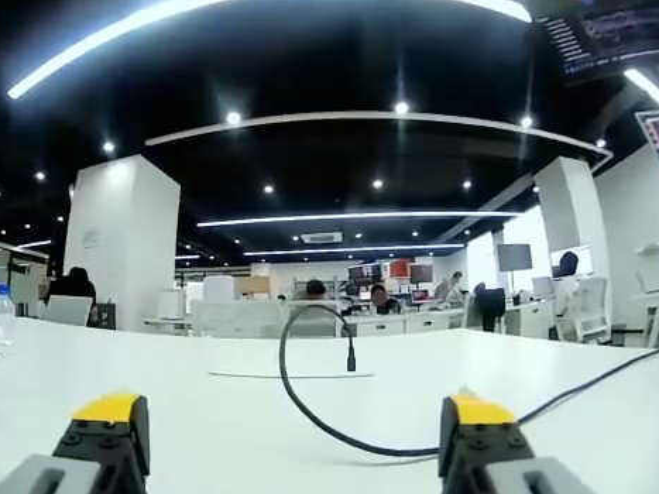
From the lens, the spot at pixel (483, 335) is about 825 mm away.
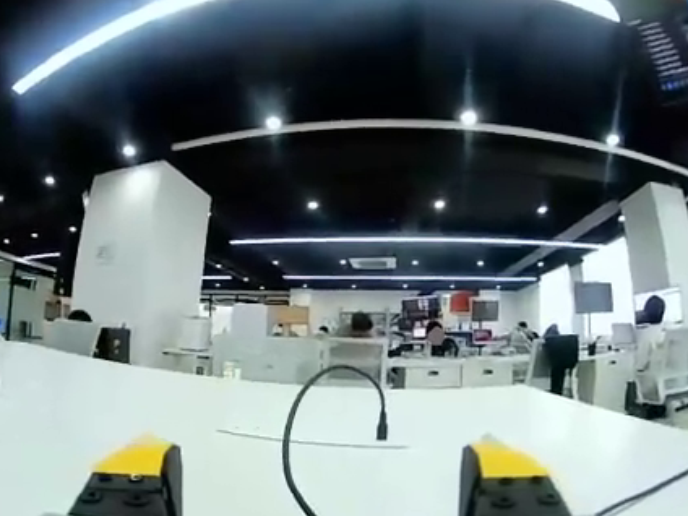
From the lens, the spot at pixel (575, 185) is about 3749 mm away.
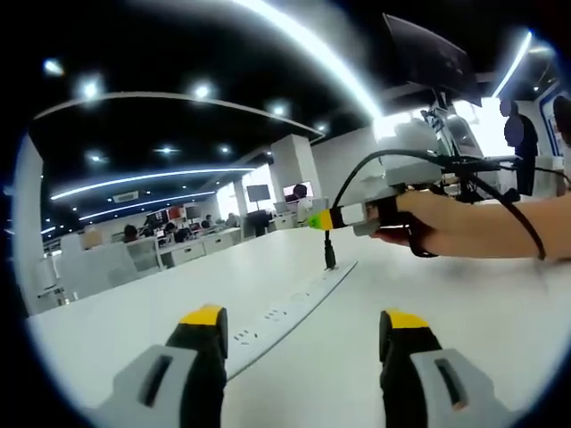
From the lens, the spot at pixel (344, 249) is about 400 mm away.
